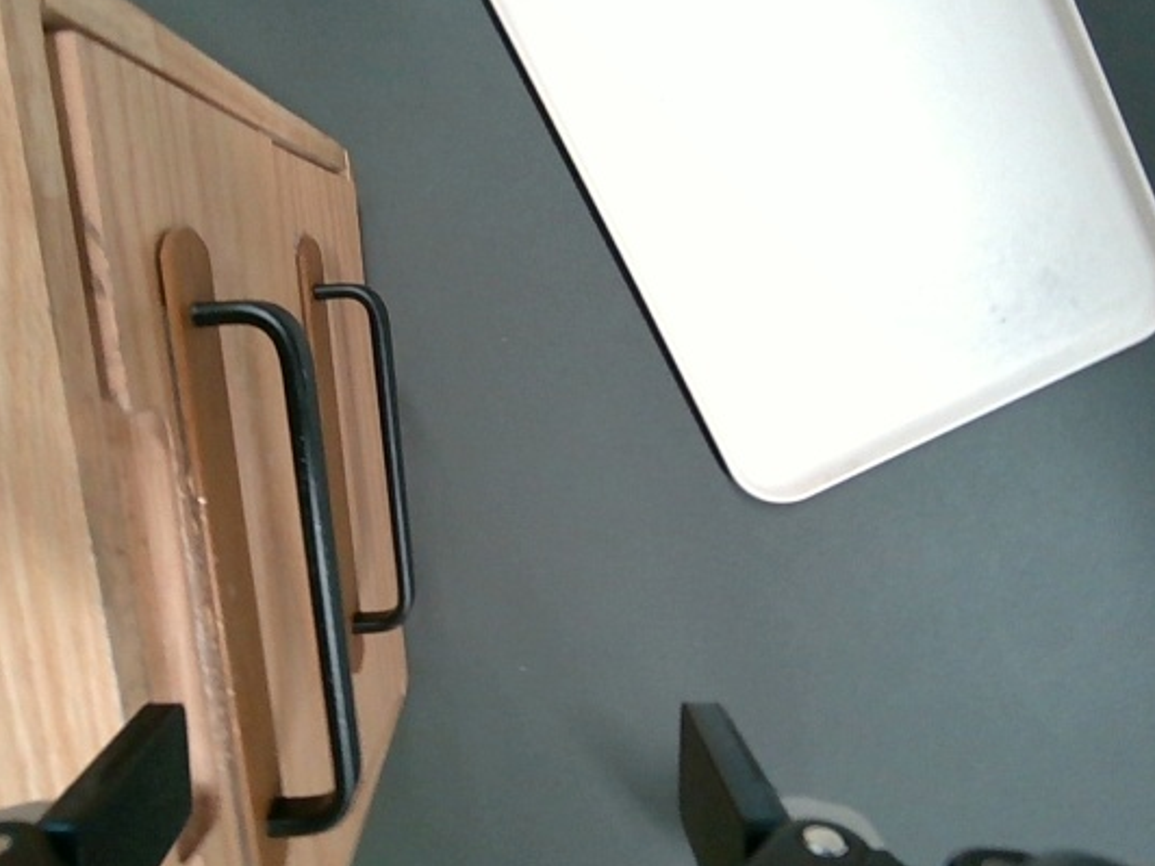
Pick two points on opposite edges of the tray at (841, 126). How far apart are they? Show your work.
Actual size ≈ 27.2 cm
Edges: (607, 224), (1073, 6)
Size in the image = √((1073 - 607)² + (224 - 6)²) = 514 px
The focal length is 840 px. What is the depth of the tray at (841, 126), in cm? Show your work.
Distance = focal length × actual size / size in the image = 840 × 27.2 / 514 = 44.5 cm
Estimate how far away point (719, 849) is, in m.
0.112
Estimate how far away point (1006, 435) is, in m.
0.496
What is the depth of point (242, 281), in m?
0.289
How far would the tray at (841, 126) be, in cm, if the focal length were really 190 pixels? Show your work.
Distance = focal length × actual size / size in the image = 190 × 27.2 / 514 = 10.1 cm
